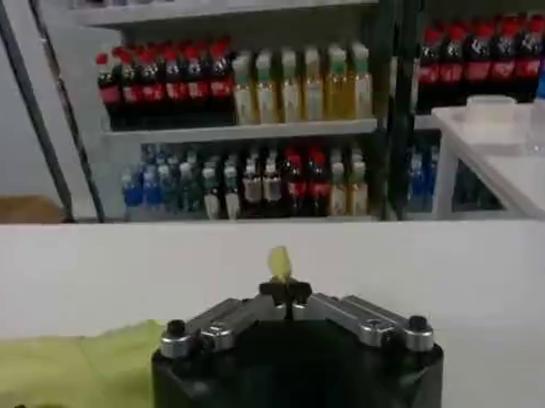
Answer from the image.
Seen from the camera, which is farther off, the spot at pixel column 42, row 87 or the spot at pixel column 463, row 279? The spot at pixel column 42, row 87
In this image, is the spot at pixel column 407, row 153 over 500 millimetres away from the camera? Yes
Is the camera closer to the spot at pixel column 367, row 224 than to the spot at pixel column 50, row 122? Yes
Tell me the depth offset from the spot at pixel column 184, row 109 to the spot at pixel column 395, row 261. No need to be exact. -799 millimetres
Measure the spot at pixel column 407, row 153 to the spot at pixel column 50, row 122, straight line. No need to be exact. 1710 millimetres
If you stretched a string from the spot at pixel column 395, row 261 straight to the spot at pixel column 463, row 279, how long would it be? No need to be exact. 67 millimetres
